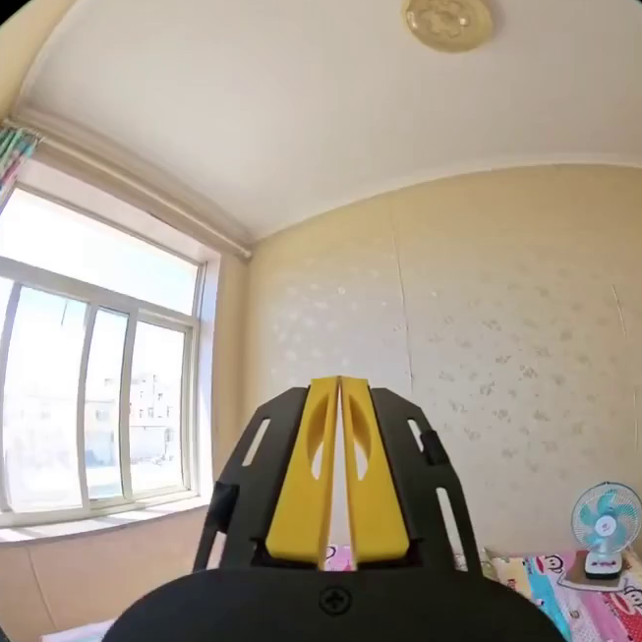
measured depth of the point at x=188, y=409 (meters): 1.88
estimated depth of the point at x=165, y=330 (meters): 1.95
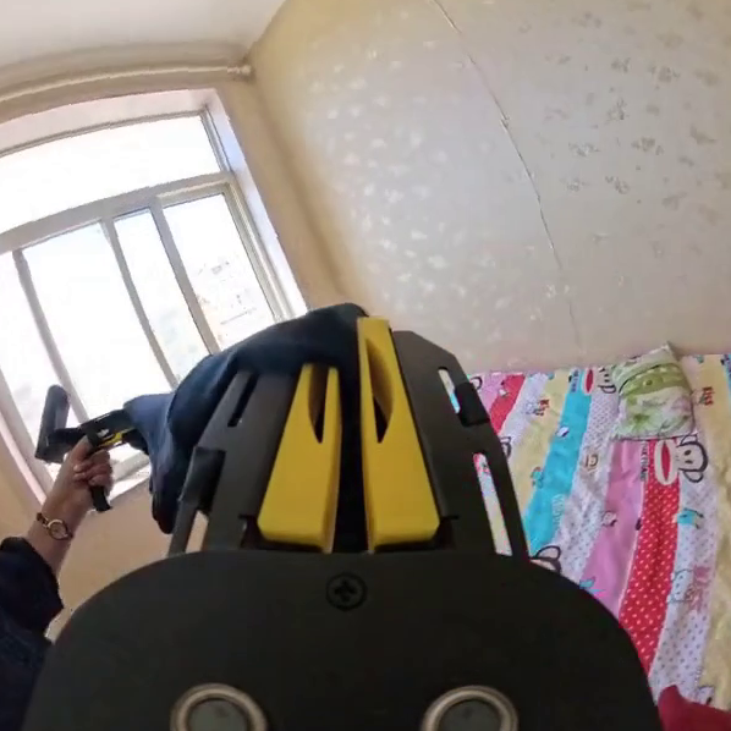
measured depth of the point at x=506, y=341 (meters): 1.53
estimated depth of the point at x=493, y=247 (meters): 1.36
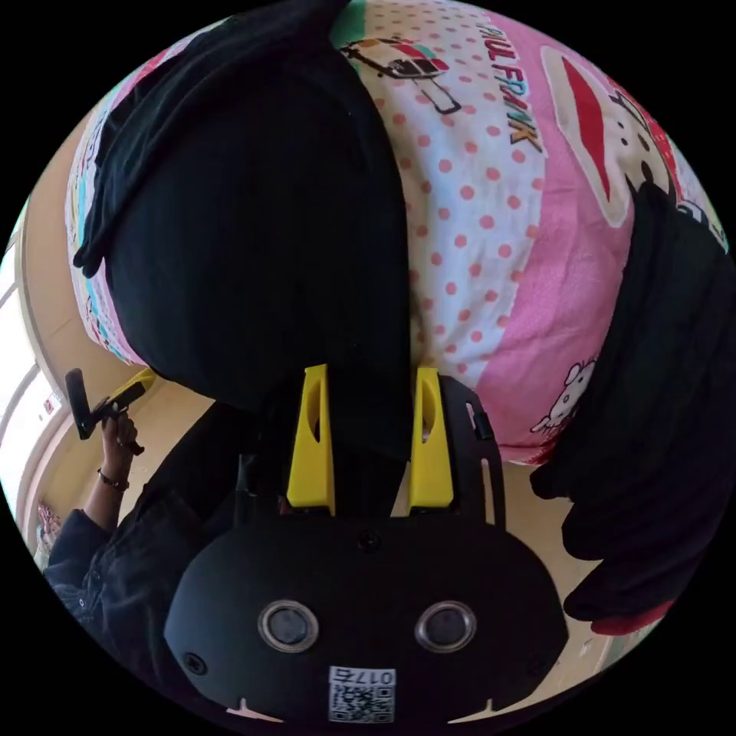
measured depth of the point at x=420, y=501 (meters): 0.06
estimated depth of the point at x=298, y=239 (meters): 0.11
